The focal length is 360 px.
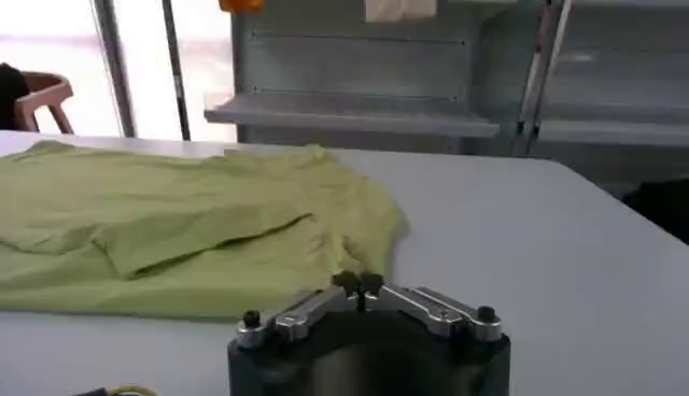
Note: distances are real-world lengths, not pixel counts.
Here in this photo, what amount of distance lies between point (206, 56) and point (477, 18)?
114.6 cm

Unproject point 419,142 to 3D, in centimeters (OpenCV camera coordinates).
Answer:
(28.0, -24.6, 141.3)

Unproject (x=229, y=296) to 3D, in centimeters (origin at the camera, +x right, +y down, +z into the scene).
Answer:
(-8.1, 6.2, 24.1)

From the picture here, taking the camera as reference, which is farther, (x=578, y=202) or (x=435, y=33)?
(x=435, y=33)

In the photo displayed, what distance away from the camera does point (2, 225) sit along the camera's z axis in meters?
0.313

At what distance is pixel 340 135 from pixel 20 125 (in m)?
1.128

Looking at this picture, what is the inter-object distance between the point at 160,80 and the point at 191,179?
153.0 centimetres

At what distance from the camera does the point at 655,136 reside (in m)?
1.017

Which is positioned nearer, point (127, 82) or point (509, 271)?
point (509, 271)

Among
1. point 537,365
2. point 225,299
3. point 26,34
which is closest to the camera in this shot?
point 537,365

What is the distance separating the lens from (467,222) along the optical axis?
358 mm

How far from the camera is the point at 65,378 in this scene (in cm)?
18.3

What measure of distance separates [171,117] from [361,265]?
177.3 cm

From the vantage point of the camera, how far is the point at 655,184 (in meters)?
1.213

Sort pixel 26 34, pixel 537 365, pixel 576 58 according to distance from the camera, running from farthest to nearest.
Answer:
pixel 26 34, pixel 576 58, pixel 537 365

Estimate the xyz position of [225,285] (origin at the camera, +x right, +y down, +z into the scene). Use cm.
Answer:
(-8.7, 5.7, 25.0)

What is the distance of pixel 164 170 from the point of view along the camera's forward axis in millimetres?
455

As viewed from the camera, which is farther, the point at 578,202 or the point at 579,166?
the point at 579,166

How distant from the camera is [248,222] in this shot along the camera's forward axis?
1.089 ft

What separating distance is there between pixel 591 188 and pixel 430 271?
31.0 cm

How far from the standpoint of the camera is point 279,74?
139.2cm

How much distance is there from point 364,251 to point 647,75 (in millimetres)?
1436

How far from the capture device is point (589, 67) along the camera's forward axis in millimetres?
1185
